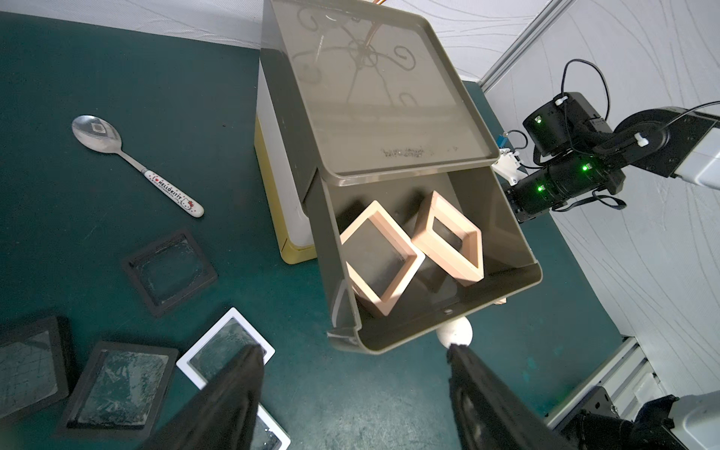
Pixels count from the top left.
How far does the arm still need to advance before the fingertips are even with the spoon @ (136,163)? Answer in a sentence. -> The approach depth from the fingertips to the spoon @ (136,163) is about 0.247 meters.
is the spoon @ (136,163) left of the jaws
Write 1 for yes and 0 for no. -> 1
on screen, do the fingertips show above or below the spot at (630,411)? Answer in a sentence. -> In the camera image, the fingertips are above the spot at (630,411).
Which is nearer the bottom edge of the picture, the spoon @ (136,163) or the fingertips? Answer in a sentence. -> The fingertips are closer to the bottom edge than the spoon @ (136,163).
